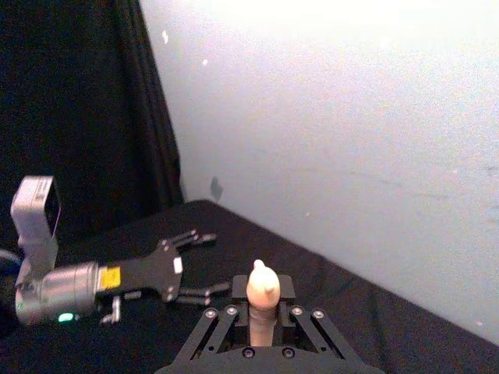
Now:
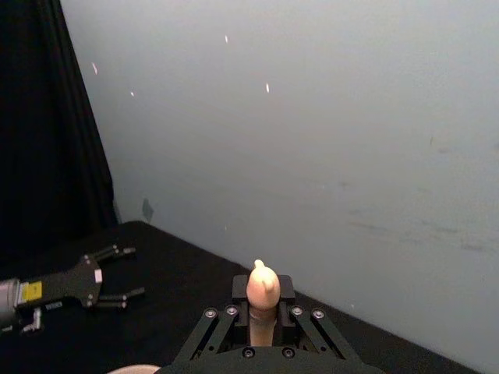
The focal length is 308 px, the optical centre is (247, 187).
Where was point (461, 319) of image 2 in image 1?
out of view
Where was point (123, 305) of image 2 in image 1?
[206, 301]
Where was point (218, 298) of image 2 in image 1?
[302, 294]
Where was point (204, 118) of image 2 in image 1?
[291, 85]
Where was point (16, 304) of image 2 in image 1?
[95, 291]
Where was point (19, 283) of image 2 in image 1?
[97, 267]
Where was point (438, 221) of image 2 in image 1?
out of view
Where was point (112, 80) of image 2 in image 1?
[183, 48]
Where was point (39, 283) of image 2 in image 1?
[117, 269]
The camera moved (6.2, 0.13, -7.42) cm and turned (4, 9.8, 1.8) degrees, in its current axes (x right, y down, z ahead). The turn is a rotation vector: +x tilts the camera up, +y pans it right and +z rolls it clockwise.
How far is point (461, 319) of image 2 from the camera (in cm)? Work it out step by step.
Same point in image 1: out of view, so can't triangulate
Estimated depth ≈ 38.1 cm
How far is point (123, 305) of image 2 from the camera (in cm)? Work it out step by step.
Same point in image 1: (206, 301)
Lens distortion: small
With the camera's turn undone = (206, 301) rotated by (-4, -9.8, -1.8) degrees = (153, 333)
Shift in x = 153 - 123 = 30 px
Pixels from centre = 153 - 247 = -94 px
Depth = (focal length × move right - pixels from centre × move ahead) / shift = (308 × 6.2 - (-94) × (-7.42)) / 30 = (1909.6 - 697.48) / 30 = 1212.12 / 30 = 40.4 cm
